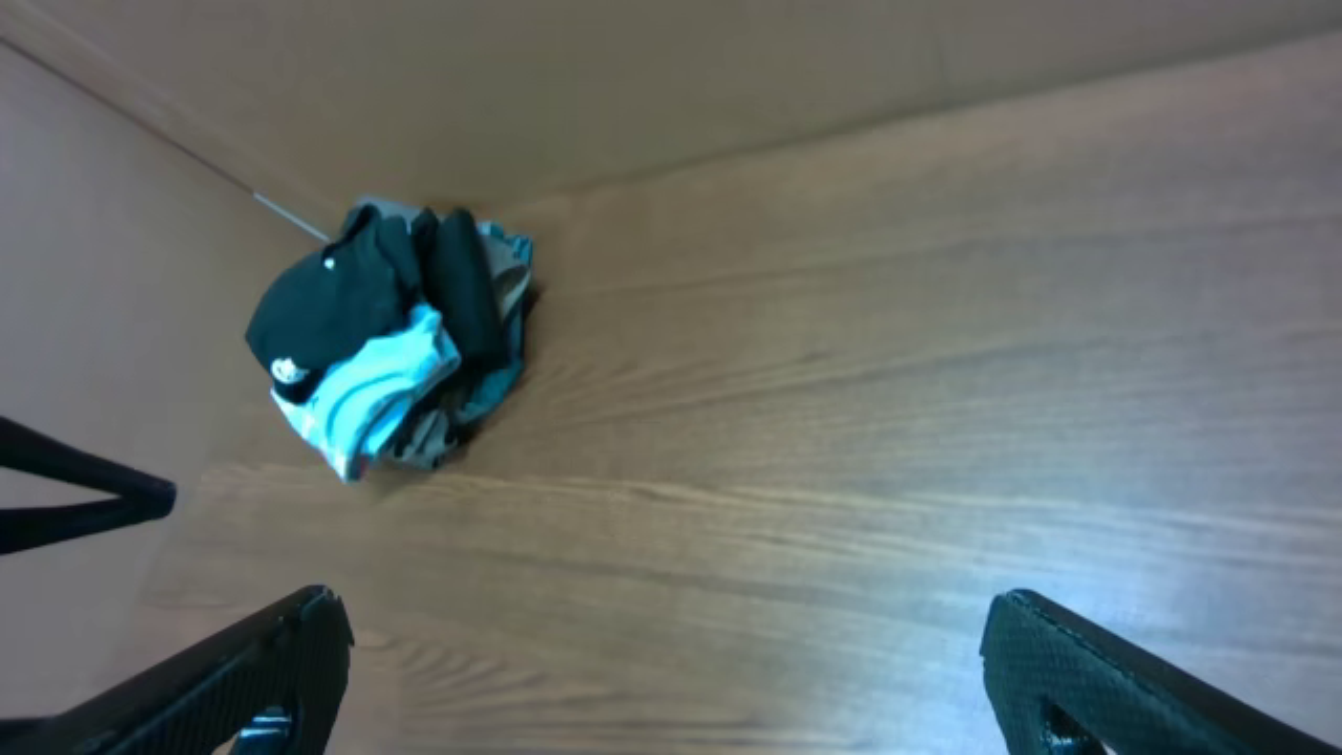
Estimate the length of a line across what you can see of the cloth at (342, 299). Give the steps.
Physical span ≈ 18.1 cm
Endpoints: (266, 367), (410, 240)
Apparent span = √((410 − 266)² + (367 − 240)²) = 192 px
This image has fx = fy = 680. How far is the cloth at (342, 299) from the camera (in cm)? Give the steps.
Distance = focal length × physical span / apparent span = 680 × 18.1 / 192 = 64.1 cm
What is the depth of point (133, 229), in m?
0.862
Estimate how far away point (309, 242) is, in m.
1.066
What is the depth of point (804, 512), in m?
0.512
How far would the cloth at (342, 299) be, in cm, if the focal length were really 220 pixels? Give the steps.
Distance = focal length × physical span / apparent span = 220 × 18.1 / 192 = 20.7 cm
